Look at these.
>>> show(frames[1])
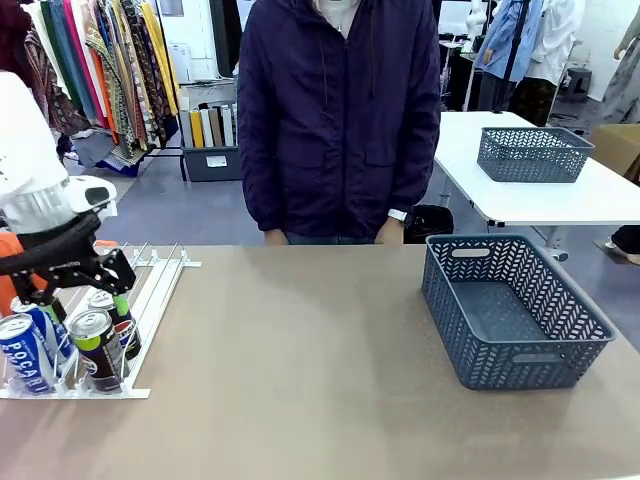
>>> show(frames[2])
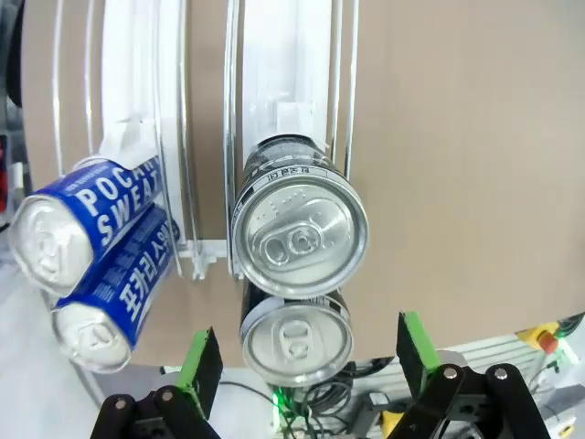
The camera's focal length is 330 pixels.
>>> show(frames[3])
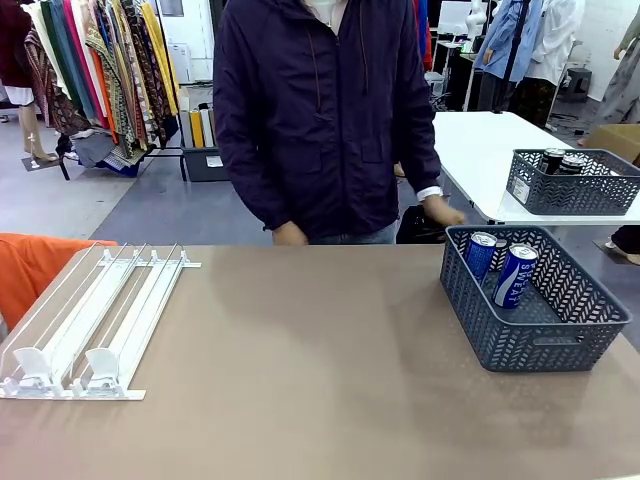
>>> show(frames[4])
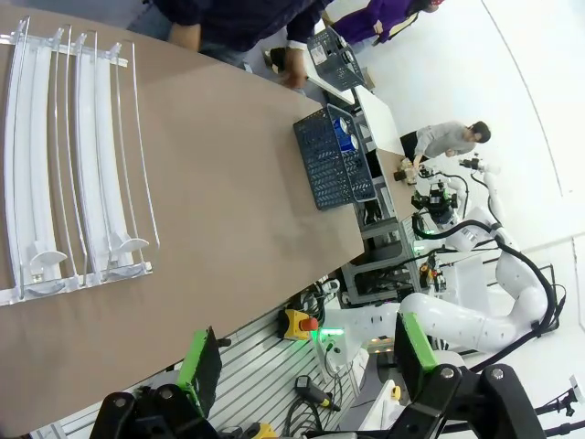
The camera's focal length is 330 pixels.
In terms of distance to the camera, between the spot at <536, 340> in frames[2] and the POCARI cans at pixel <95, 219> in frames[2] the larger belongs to the spot at <536, 340> in frames[2].
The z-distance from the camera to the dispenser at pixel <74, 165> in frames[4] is 14.9 inches.
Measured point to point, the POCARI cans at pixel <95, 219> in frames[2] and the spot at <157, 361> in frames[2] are 10.6 inches apart.
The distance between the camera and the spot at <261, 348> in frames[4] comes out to 32.7 inches.
